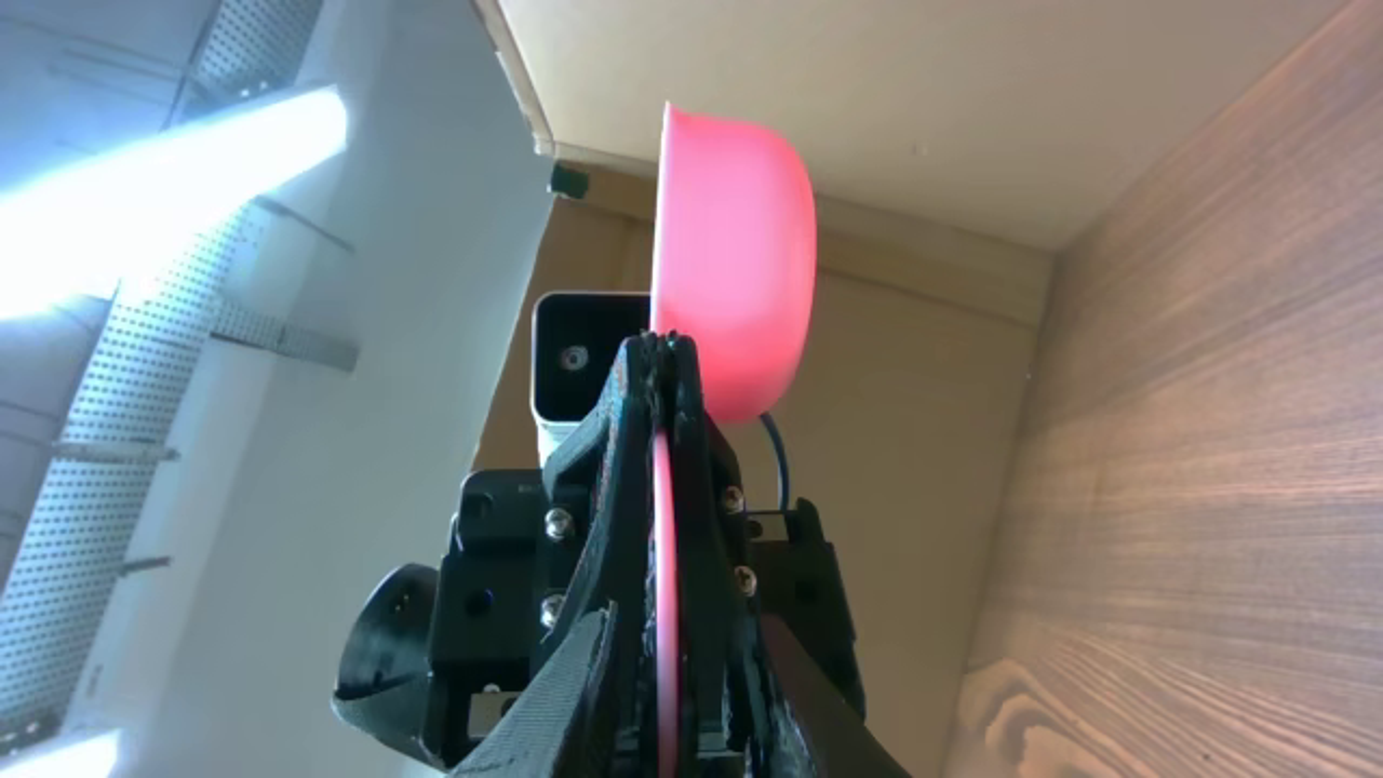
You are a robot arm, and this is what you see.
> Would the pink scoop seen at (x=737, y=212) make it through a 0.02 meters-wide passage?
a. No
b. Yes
a
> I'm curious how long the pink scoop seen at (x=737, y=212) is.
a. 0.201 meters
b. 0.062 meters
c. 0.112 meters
b
